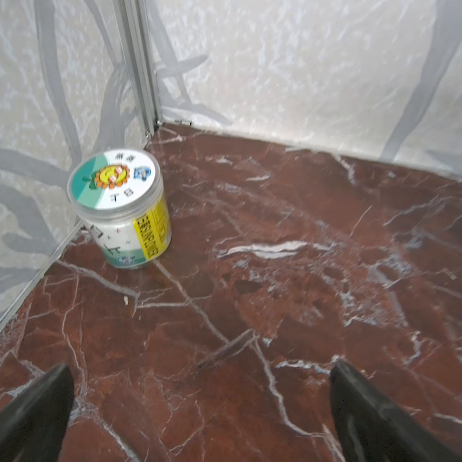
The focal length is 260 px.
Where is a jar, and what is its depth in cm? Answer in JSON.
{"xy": [118, 207], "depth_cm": 21.3}
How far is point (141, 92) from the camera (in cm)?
43.1
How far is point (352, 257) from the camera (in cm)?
27.5
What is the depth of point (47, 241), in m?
0.319
